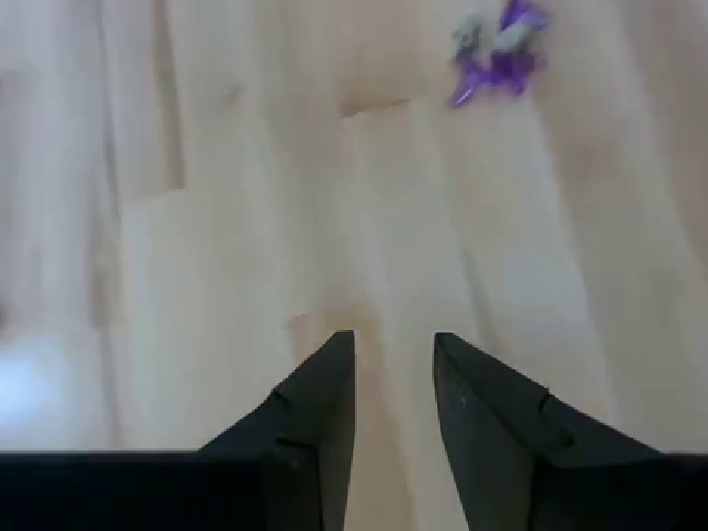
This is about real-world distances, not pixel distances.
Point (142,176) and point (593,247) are 9 inches apart.
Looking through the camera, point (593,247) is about 8 inches away.
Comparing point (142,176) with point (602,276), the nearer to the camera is point (602,276).
